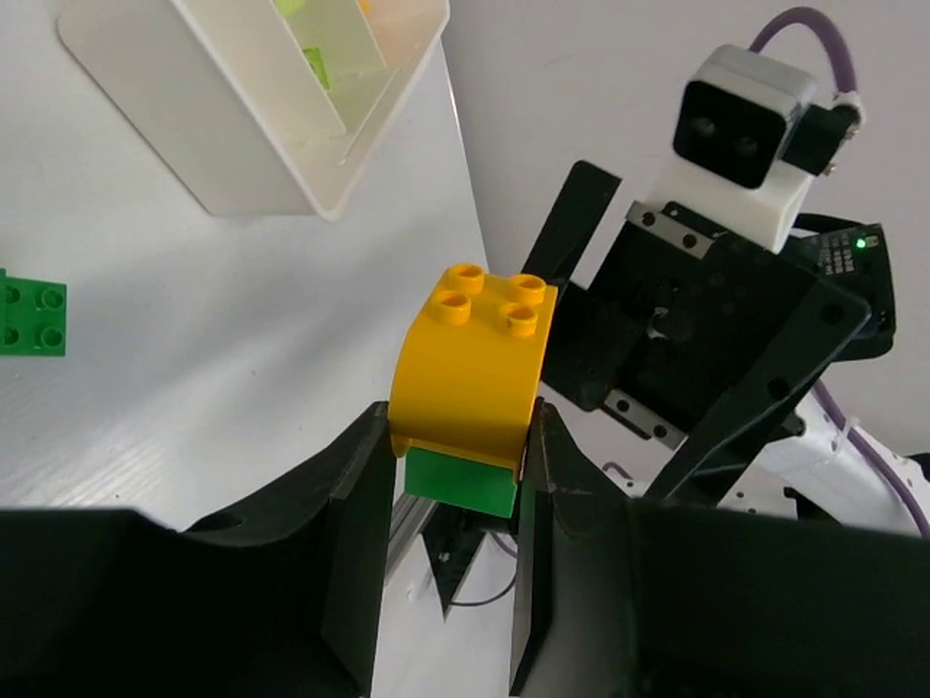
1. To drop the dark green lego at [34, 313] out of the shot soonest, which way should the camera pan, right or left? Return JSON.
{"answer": "right"}
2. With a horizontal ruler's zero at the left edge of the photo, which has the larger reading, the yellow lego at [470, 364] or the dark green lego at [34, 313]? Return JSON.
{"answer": "the yellow lego"}
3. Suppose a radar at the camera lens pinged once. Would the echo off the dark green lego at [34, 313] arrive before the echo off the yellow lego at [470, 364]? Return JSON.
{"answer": "no"}
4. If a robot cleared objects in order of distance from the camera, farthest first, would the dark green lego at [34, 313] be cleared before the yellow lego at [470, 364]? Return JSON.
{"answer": "yes"}
